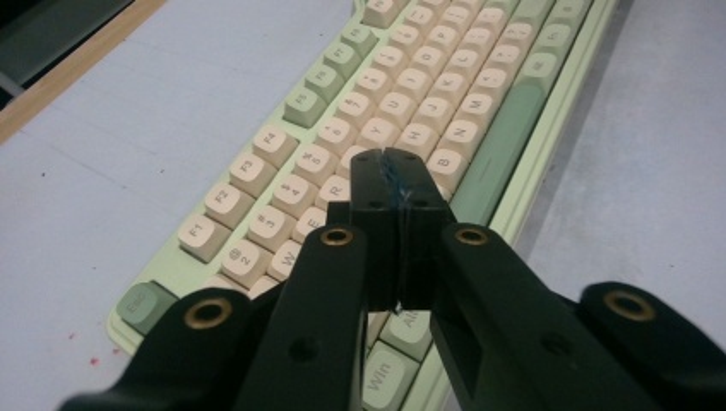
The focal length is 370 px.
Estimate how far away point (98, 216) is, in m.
0.239
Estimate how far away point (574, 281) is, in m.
0.158
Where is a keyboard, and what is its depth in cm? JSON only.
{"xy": [444, 79], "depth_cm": 19.4}
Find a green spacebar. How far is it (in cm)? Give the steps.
Position in the image: (475, 201)
Edge pixels: (482, 144), (515, 161)
Size in the image = √((515 - 482)² + (161 - 144)²) = 37 px
Actual size ≈ 1.7 cm
Depth = focal length · actual size / size in the image = 370 · 1.7 / 37 = 17.0 cm
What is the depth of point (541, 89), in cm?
18.1
